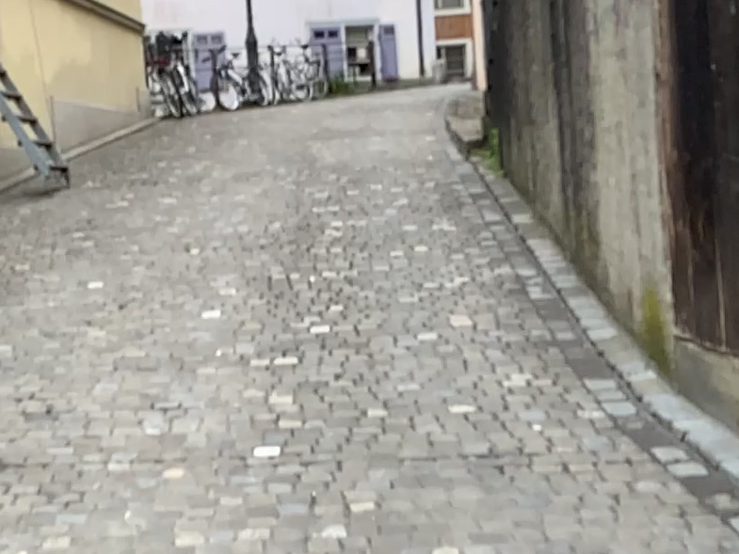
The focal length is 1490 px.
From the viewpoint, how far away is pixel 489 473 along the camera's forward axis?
4672 mm

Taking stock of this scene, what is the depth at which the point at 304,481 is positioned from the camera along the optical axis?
15.3 feet

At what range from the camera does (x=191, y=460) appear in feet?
16.1

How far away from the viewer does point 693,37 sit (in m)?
5.05

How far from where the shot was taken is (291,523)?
14.0ft

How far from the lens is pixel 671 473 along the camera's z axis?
4.66 meters
